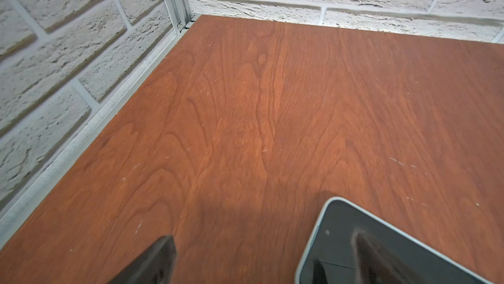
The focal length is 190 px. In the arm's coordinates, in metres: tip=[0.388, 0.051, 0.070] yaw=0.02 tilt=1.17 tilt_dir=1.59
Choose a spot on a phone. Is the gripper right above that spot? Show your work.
Phone: pixel (361, 259)
Where the gripper would land: (266, 260)
Offset right in the picture ~ 0.045 m
Offset up in the picture ~ -0.008 m
Picture right, in the arm's axes = (cos(yaw), sin(yaw)) = (cos(0.02), sin(0.02)) = (1.000, 0.020)
Picture up, in the arm's axes = (-sin(yaw), cos(yaw)) = (-0.020, 1.000)
Move = offset right * picture right + offset up * picture up = 0.045 * (1.000, 0.020) + (-0.008) * (-0.020, 1.000) = (0.045, -0.007) m
Goal = tip + move = (0.388, 0.051) + (0.045, -0.007) = (0.433, 0.044) m
Distance to move = sqrt(0.045**2 + (-0.007)**2) = 0.046 m
Lined up (within 0.02 m)? 0.046 >= 0.02, so no
